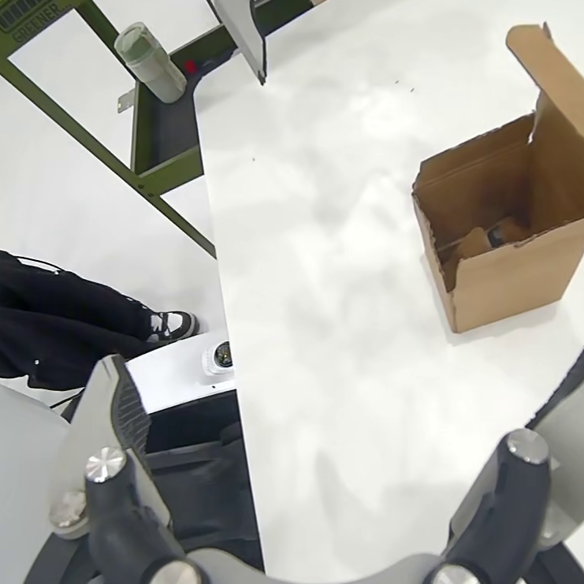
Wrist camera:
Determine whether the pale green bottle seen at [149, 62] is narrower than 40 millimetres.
no
